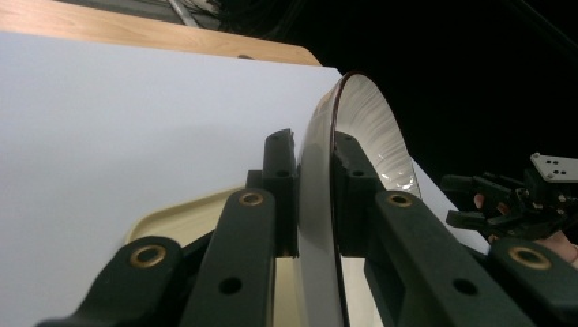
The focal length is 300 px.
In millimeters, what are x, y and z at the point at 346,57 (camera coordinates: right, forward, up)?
(270, 1382, 496)

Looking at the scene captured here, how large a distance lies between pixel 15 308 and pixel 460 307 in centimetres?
21.8

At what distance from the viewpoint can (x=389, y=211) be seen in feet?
0.239

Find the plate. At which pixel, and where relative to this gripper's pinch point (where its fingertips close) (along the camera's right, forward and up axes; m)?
(366,116), offset (0.044, 0.078, 0.025)

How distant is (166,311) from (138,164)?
0.240 m

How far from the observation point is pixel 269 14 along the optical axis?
1.715m

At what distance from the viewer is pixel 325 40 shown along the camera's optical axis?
1469mm

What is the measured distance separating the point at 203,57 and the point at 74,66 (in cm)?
17.6

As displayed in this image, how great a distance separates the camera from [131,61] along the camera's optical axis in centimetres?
34.0

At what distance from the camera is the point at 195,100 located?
0.361 m

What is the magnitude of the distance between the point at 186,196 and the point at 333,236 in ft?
0.704

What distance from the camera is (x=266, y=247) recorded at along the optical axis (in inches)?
2.39

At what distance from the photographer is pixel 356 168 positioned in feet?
0.289

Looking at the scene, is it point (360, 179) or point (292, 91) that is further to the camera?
point (292, 91)

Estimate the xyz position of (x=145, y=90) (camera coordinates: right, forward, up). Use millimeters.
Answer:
(-158, 323, 80)

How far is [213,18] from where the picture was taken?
6.770 ft

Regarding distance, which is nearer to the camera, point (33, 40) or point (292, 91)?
point (33, 40)

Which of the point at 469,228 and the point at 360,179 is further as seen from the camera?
the point at 469,228
